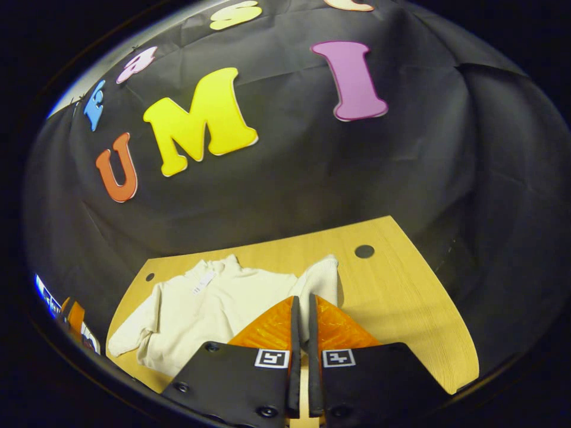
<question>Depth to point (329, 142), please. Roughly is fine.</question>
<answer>~48 centimetres</answer>
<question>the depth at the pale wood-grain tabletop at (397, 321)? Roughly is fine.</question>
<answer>~27 centimetres</answer>
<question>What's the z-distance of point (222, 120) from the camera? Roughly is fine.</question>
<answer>~46 centimetres</answer>
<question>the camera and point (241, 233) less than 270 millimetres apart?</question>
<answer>no</answer>
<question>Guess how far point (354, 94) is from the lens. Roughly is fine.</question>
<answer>~39 centimetres</answer>
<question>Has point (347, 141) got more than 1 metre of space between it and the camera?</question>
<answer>no</answer>
